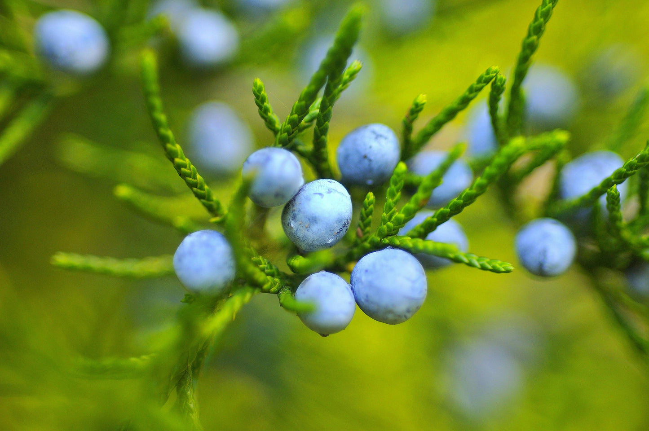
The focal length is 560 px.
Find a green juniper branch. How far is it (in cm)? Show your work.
Pixel: (170, 138)
Edges: (143, 54), (215, 216)
Apparent size = √((215 − 143)² + (216 − 54)²) = 177 px
Physical size ≈ 1.3 cm
Depth = focal length × physical size / apparent size = 560 × 1.3 / 177 = 4.1 cm
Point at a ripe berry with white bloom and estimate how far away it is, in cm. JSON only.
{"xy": [389, 285], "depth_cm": 4.2}
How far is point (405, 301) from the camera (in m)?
0.042
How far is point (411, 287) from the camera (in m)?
0.043
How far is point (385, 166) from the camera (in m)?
0.050
